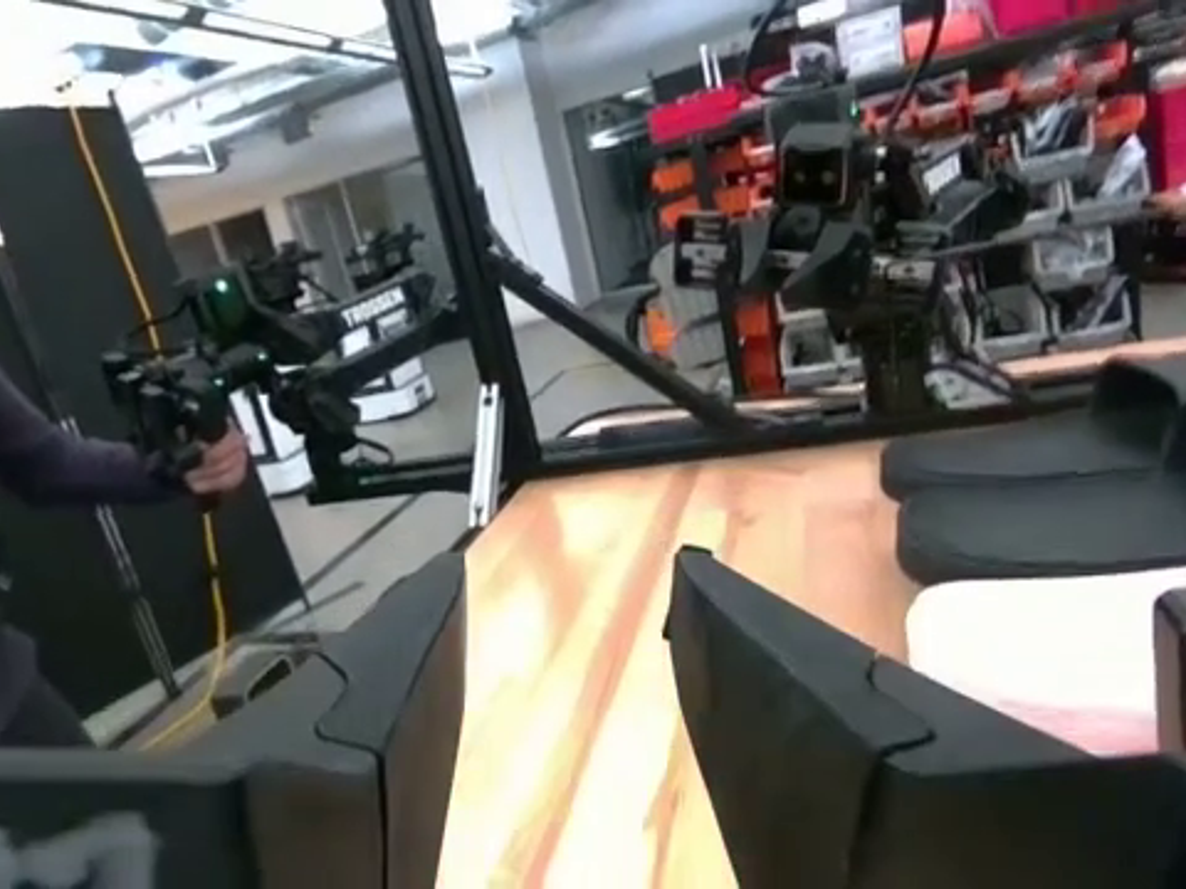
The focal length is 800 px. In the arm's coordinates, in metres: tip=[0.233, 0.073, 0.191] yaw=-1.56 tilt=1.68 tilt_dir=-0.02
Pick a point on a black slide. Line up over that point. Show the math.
Black slide: pixel (1095, 443)
Spot straight below the gripper: below the image
Offset right in the image ≈ 0.271 m
Offset up in the image ≈ 0.288 m
Image right, in the arm's axes = (cos(yaw), sin(yaw)) = (cos(-1.56), sin(-1.56)) = (0.011, -1.000)
Image up, in the arm's axes = (-sin(yaw), cos(yaw)) = (1.000, 0.011)
Move = offset right × image right + offset up × image up = 0.271 × (0.011, -1.000) + 0.288 × (1.000, 0.011) = (0.291, -0.268) m
New position = tip + move = (0.233, 0.073) + (0.291, -0.268) = (0.524, -0.195) m
Length of the move = √(0.291² + (-0.268)²) = 0.396 m
Lined up to begin with (within 0.02 m)? 0.396 ≥ 0.02, so no
